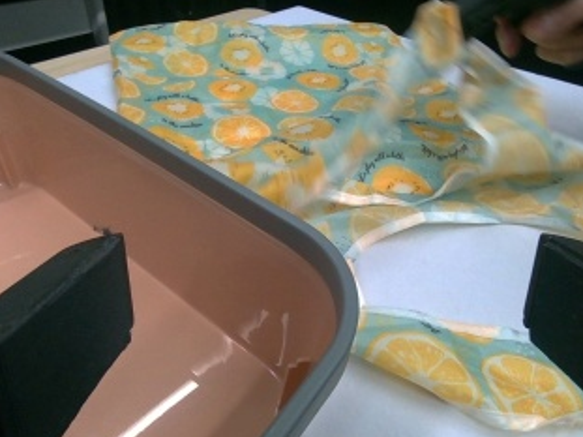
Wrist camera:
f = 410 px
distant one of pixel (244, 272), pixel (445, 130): pixel (445, 130)
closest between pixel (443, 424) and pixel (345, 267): pixel (345, 267)
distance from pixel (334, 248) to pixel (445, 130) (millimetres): 300
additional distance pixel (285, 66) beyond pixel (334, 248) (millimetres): 331
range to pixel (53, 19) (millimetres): 1478
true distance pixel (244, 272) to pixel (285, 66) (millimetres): 354
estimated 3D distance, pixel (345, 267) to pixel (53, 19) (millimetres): 1778
